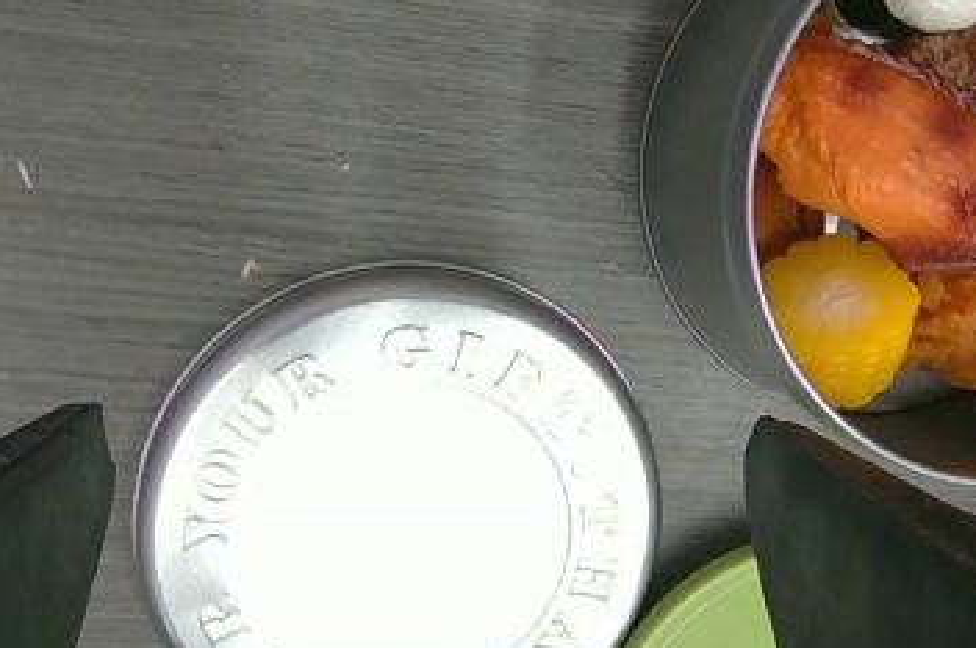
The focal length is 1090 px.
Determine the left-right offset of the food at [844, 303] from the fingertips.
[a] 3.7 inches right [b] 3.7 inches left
[a]
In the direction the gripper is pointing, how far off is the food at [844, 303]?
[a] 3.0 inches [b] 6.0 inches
[a]
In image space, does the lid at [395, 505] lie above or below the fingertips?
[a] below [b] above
[a]
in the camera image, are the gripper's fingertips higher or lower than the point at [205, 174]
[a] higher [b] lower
[b]
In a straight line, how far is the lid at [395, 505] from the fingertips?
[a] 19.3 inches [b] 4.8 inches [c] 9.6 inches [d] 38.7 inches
[b]
